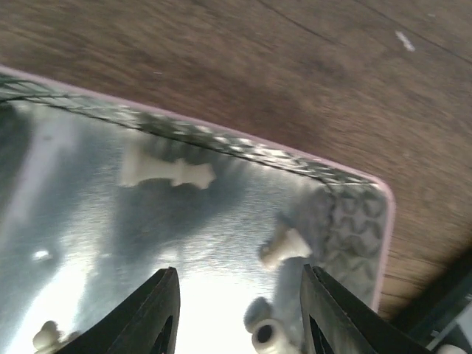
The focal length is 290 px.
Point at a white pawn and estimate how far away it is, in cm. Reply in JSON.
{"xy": [287, 245], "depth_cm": 15.6}
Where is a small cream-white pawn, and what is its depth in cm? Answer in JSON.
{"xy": [46, 338], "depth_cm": 12.7}
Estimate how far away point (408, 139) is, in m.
0.18
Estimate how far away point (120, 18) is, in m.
0.14
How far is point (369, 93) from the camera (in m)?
0.17
